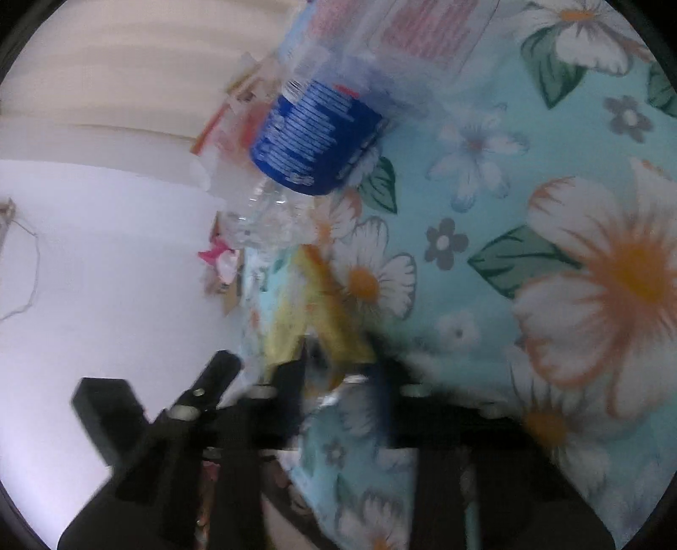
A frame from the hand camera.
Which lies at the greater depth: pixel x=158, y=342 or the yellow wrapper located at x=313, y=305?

pixel x=158, y=342

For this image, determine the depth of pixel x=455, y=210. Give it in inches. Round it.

about 3 in

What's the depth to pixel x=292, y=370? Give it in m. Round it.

about 0.10 m

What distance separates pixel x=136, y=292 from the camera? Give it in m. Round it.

about 1.20 m

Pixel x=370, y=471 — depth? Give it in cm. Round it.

about 10 cm

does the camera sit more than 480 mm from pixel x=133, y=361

yes

